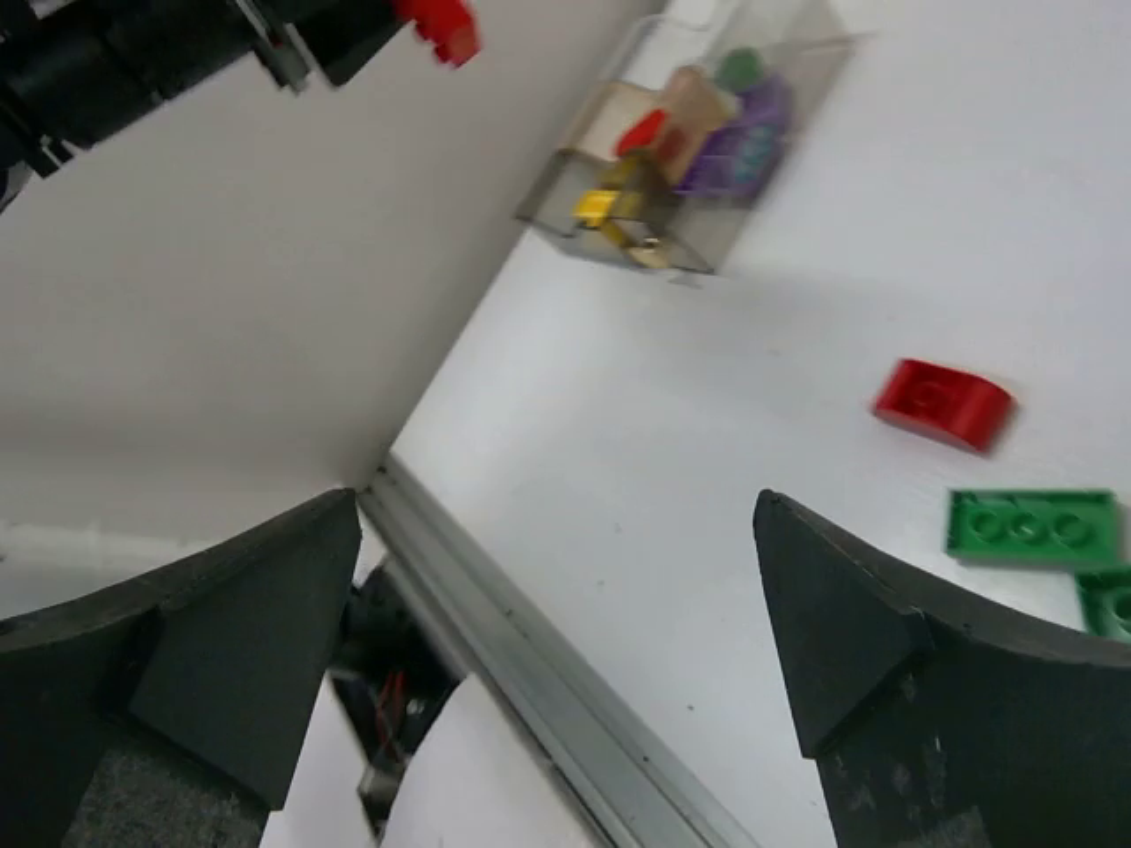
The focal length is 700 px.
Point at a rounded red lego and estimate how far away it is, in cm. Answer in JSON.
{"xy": [946, 400], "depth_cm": 34.0}
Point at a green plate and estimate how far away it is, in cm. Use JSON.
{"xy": [1034, 527], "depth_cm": 29.8}
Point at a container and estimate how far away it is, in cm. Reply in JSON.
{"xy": [804, 98], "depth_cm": 54.3}
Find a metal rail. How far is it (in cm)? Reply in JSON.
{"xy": [532, 656], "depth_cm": 49.3}
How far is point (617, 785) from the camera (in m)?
0.401
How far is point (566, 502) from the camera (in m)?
0.540
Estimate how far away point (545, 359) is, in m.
0.655
